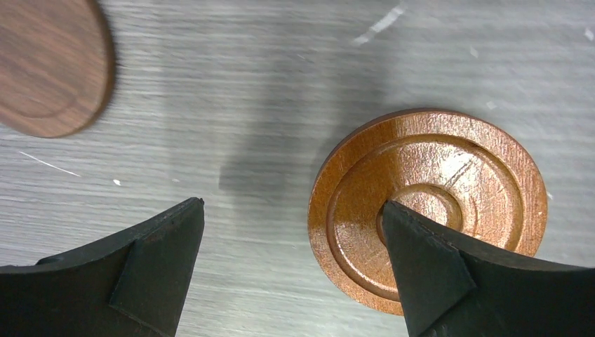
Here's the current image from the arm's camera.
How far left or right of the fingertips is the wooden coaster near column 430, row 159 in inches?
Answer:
Right 2.5 inches
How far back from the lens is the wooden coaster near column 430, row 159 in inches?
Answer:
5.4 inches
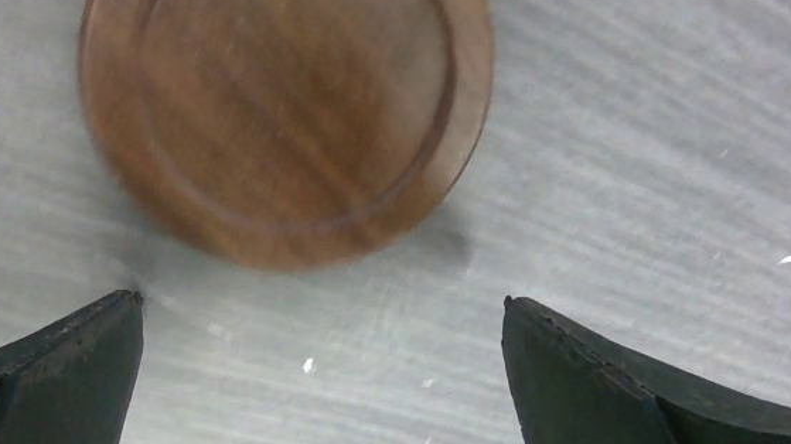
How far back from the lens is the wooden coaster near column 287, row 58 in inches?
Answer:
5.1 inches
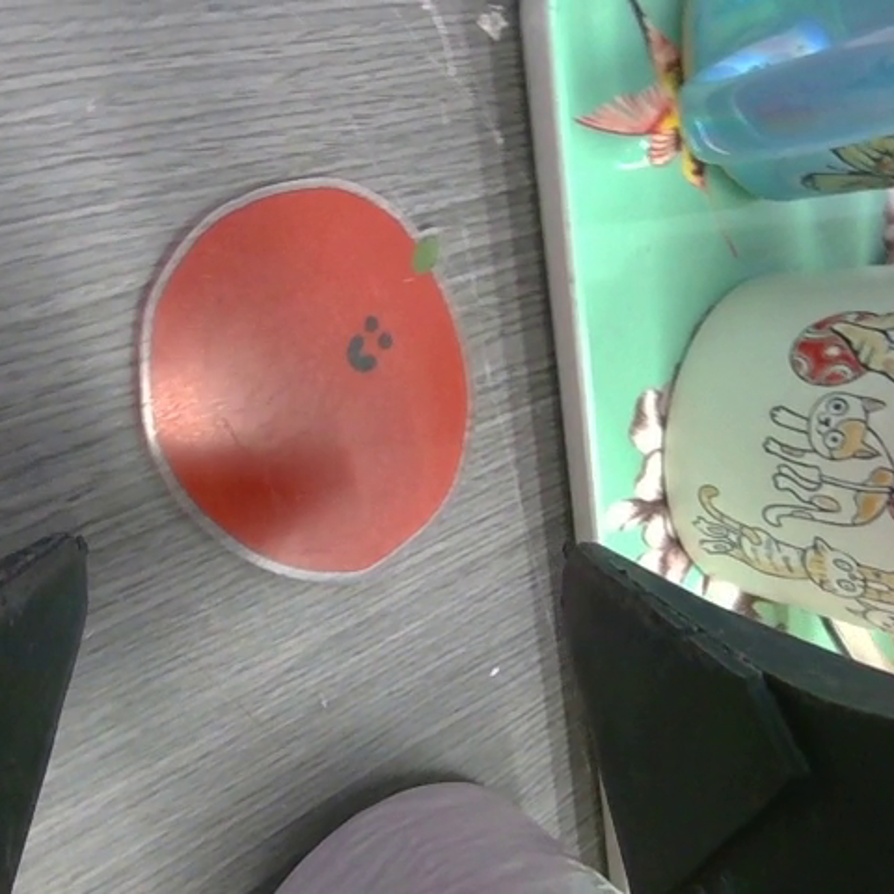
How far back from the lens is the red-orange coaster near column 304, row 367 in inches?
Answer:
6.8 inches
